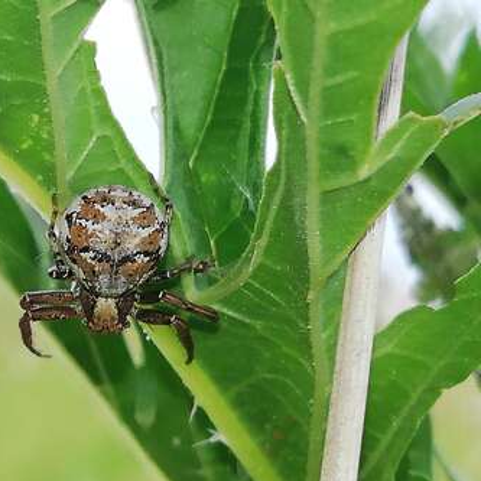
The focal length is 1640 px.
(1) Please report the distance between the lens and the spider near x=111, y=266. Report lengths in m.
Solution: It's 0.098 metres away.
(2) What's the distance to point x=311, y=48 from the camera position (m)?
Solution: Roughly 0.062 metres from the viewpoint.
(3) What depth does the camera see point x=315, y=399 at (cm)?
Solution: That's 7.1 centimetres.
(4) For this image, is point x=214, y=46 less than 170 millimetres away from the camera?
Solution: Yep.
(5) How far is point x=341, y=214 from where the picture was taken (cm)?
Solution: Close to 6.5 centimetres.
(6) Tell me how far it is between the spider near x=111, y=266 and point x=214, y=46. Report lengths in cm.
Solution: approx 2.8 centimetres
